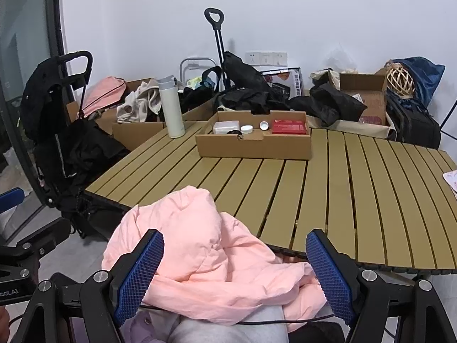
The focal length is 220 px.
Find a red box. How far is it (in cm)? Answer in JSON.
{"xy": [289, 126], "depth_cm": 66.6}
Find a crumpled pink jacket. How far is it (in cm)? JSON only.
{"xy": [203, 251], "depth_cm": 26.0}
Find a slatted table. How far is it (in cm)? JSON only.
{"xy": [363, 187], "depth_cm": 45.2}
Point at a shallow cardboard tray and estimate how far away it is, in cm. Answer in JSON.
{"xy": [253, 146], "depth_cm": 57.0}
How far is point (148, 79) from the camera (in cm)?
147.5
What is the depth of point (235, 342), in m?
0.20
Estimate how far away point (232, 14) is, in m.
1.07
